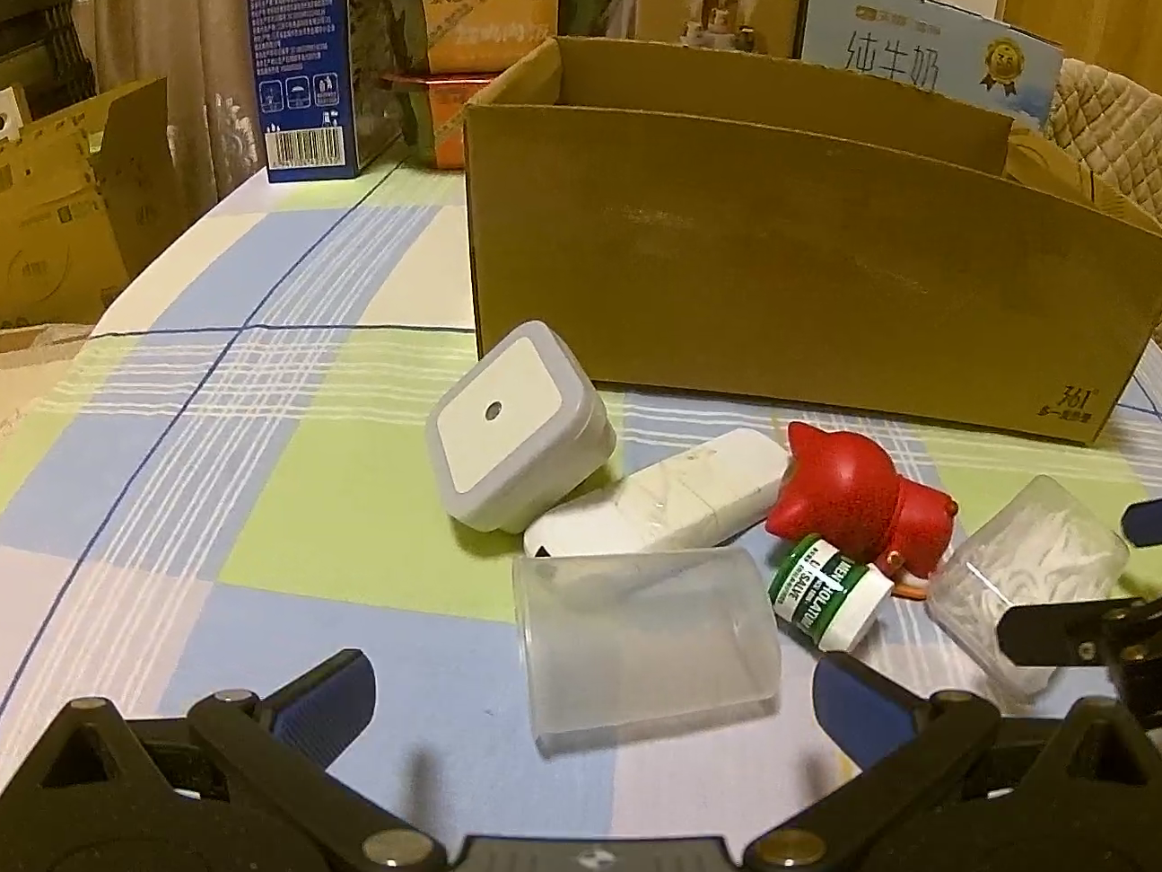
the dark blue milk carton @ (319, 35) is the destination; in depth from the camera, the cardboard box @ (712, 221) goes farther
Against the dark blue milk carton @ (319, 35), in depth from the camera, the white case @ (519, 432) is closer.
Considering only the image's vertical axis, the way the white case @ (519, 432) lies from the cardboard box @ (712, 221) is down.
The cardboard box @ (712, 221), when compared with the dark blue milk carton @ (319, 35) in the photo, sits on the right.
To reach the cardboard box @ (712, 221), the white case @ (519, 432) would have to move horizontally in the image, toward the right.
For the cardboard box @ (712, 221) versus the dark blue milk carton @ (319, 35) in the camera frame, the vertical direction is down.
